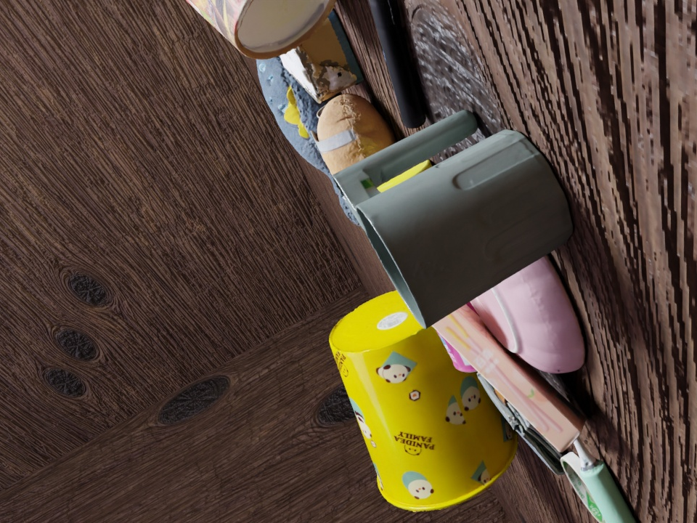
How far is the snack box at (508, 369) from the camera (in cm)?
57.7
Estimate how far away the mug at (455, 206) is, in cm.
40.7
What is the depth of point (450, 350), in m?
0.625
